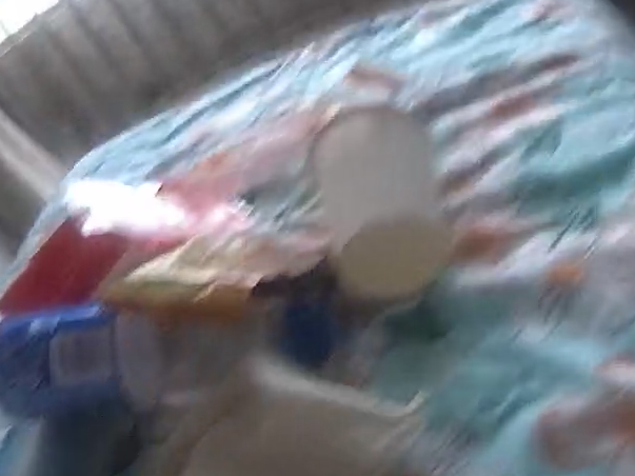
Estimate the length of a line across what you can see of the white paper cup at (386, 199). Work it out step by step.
Physical size: about 5.9 cm
Opposite edges: (322, 214), (437, 189)
Size in the image = sqrt((437 - 322)^2 + (214 - 189)^2) = 118 px
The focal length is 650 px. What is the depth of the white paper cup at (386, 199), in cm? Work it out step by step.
Depth = focal length * physical size / size in the image = 650 * 5.9 / 118 = 32.5 cm
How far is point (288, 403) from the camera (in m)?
0.265
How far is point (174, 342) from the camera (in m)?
0.309
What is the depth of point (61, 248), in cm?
38.6
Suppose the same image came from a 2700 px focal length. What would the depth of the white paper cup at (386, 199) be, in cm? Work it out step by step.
Depth = focal length * physical size / size in the image = 2700 * 5.9 / 118 = 135.0 cm
